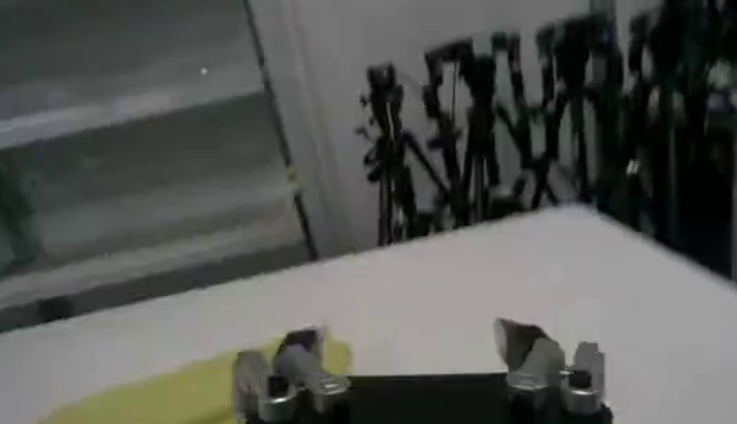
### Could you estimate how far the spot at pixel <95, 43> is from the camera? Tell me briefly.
Seen from the camera, the spot at pixel <95, 43> lies at a depth of 143.1 centimetres.

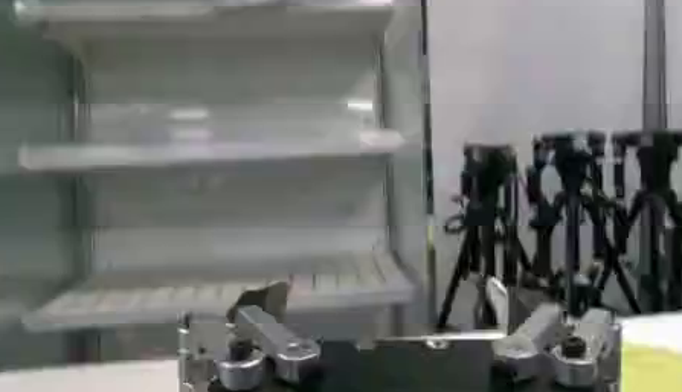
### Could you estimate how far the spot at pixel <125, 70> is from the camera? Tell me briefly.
Seen from the camera, the spot at pixel <125, 70> lies at a depth of 152.4 centimetres.

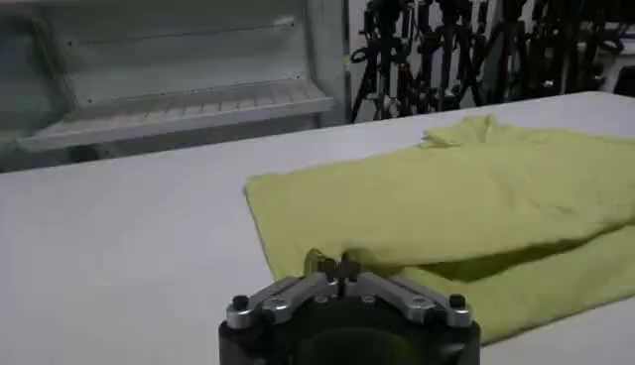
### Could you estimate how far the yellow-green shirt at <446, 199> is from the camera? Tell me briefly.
Seen from the camera, the yellow-green shirt at <446, 199> lies at a depth of 36.6 centimetres.

